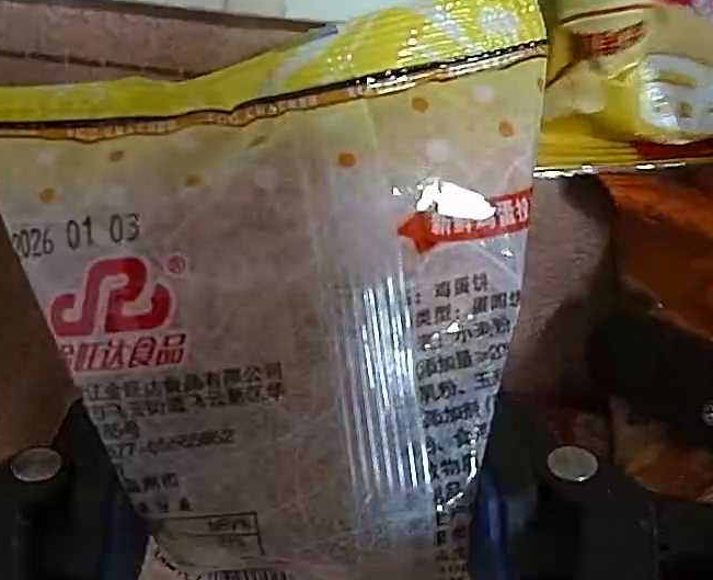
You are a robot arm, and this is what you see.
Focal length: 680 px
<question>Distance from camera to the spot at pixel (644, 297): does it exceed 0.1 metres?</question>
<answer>yes</answer>
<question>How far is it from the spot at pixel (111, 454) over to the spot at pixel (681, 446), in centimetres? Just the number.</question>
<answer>11.5</answer>
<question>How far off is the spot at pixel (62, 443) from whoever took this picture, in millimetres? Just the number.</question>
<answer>90</answer>
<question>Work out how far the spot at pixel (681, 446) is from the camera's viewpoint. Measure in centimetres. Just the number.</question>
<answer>13.4</answer>
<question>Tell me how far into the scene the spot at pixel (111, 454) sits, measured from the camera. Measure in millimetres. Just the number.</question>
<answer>86</answer>
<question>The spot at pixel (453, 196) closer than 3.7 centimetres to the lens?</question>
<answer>no</answer>
